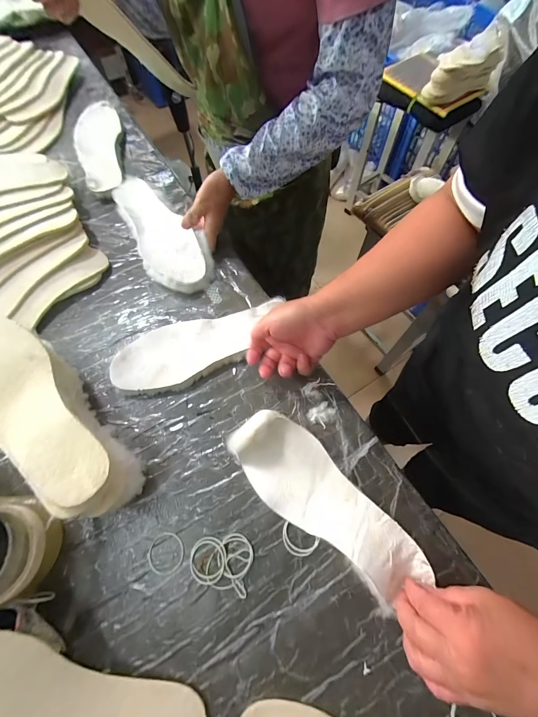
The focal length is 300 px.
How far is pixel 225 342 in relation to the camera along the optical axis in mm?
439

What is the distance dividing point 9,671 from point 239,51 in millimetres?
706

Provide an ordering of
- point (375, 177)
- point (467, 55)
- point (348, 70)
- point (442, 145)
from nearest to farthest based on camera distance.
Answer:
point (348, 70), point (467, 55), point (442, 145), point (375, 177)

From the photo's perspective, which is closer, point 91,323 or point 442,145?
point 91,323

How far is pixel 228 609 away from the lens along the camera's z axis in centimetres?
32.9

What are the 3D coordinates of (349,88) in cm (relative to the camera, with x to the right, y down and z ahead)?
(10.7, -35.7, 39.6)

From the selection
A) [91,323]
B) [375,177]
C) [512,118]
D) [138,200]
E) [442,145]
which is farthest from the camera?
[375,177]

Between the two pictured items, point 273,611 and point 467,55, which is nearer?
point 273,611

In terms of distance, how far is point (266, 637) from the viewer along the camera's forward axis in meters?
0.317

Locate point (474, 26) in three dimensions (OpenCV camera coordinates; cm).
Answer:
(102.8, -165.9, 149.6)

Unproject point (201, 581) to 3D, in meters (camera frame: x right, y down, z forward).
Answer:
(-0.075, 0.250, 0.337)

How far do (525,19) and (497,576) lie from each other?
6.052ft

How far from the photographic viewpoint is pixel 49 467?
30.6 cm

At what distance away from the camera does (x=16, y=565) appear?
0.989ft

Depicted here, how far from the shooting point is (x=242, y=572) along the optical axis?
33.9 cm

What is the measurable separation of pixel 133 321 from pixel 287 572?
40.3 cm

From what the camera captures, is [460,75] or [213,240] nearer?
[213,240]

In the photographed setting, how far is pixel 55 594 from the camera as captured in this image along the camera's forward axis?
1.089 ft

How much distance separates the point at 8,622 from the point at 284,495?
0.289 meters

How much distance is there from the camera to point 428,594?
11.22 inches

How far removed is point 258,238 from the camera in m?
0.736

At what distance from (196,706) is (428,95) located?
1.514m

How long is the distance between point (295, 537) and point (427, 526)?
153 mm
